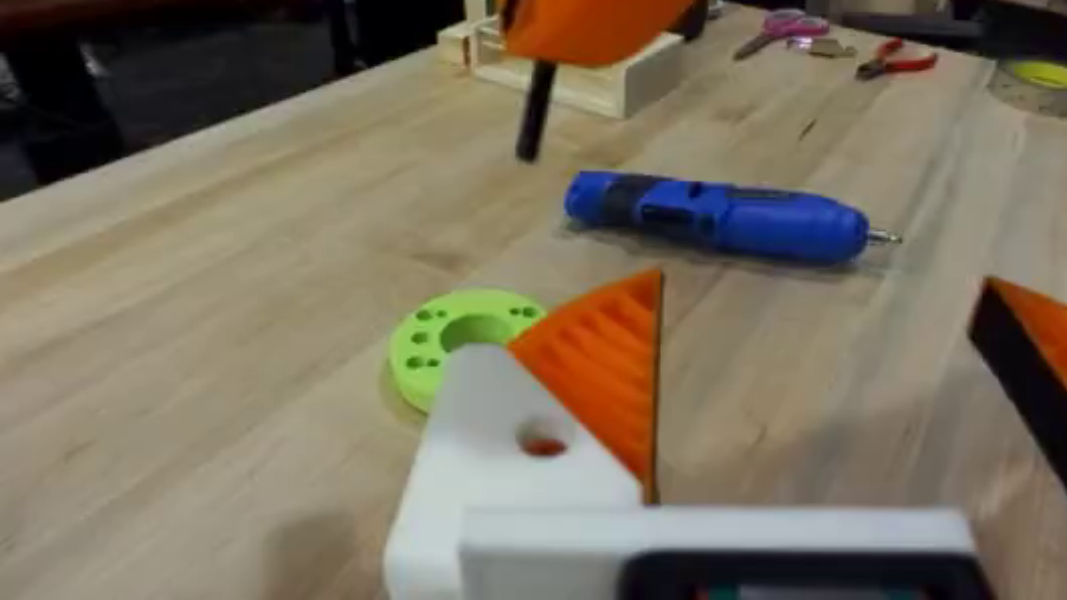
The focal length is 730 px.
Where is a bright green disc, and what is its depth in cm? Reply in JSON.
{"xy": [480, 315], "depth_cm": 40.6}
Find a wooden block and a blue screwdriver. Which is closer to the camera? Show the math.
Wooden block: at (615, 89), depth ≈ 66.7 cm
Blue screwdriver: at (753, 220), depth ≈ 48.0 cm
Compare the depths: 48.0 < 66.7
Closer: blue screwdriver
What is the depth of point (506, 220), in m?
0.524
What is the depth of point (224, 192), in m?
0.532
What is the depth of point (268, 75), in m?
2.670
